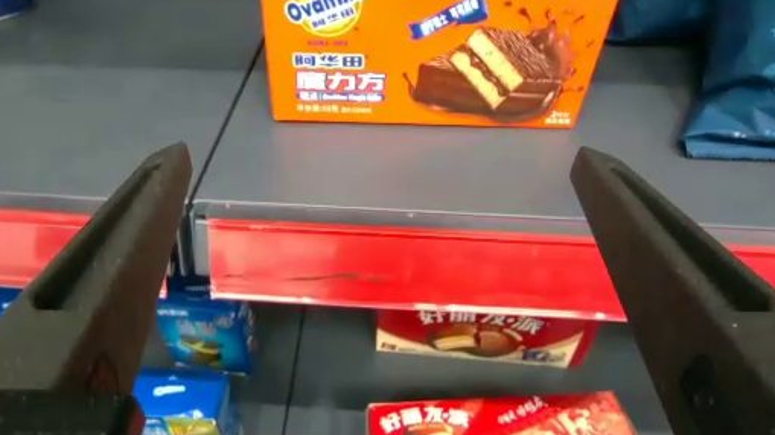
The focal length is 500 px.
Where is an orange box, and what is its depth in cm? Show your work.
Pixel: (437, 19)
Endpoints: (263, 18), (606, 28)
Size in the image = sqrt((606 - 263)^2 + (28 - 18)^2) = 343 px
True size ≈ 18.2 cm
Depth = focal length * true size / size in the image = 500 * 18.2 / 343 = 26.5 cm
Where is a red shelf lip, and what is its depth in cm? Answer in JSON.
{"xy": [299, 262], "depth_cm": 24.4}
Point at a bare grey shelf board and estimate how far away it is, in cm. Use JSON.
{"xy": [354, 376], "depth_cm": 63.0}
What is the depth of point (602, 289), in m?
0.240
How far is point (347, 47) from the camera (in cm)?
26.8
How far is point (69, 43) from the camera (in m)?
0.379
